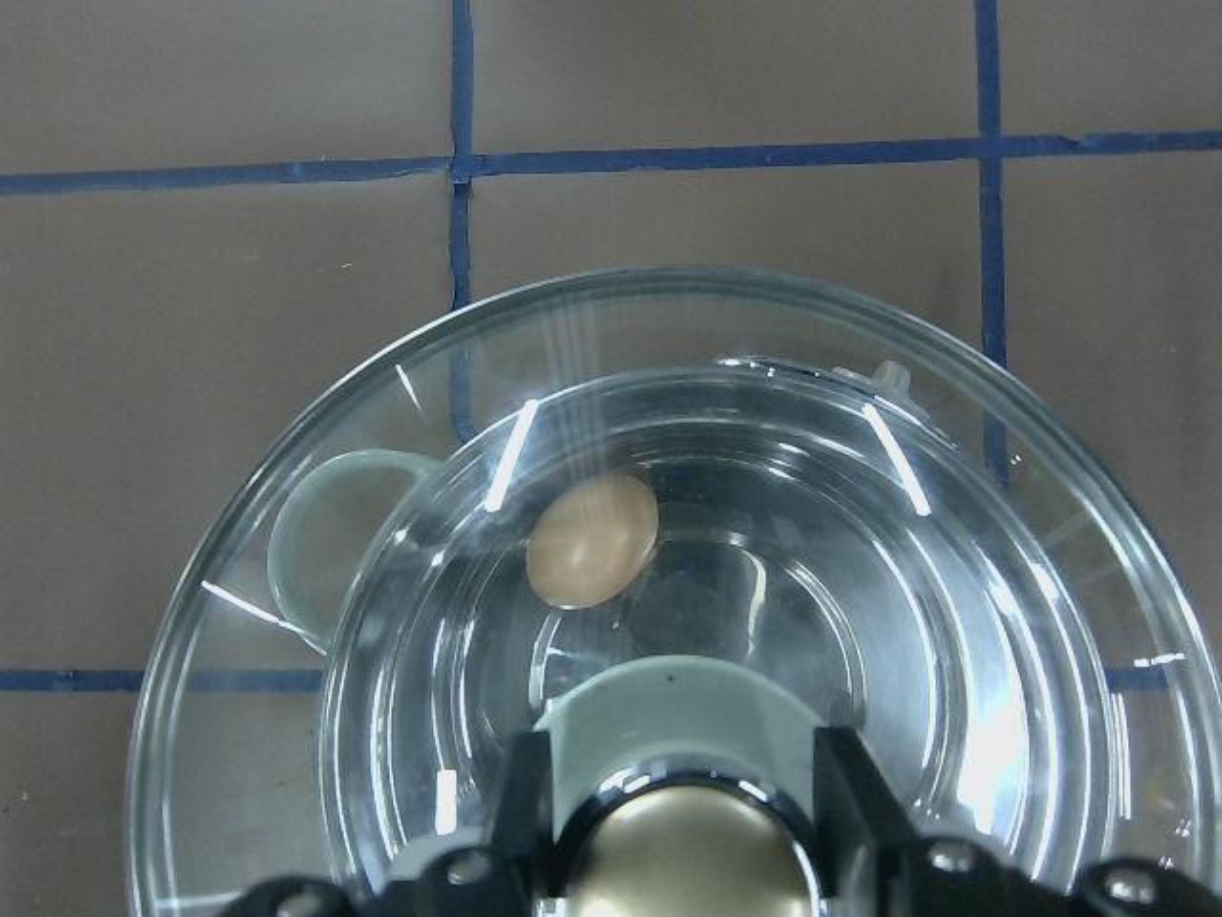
**Question:** How much is the width of the egg (centimeters)?
**Answer:** Best guess: 5.2 cm.

**Question:** How far is the egg @ x=592, y=539 away from the lid @ x=541, y=554 (centimeters)?
**Answer:** 1.7 cm

**Question:** In this picture, how far from the camera is the egg (centimeters)?
**Answer:** It's 28.7 cm away.

**Question:** How far is the lid from me, looking through this camera (centimeters)?
**Answer:** Roughly 28.5 cm.

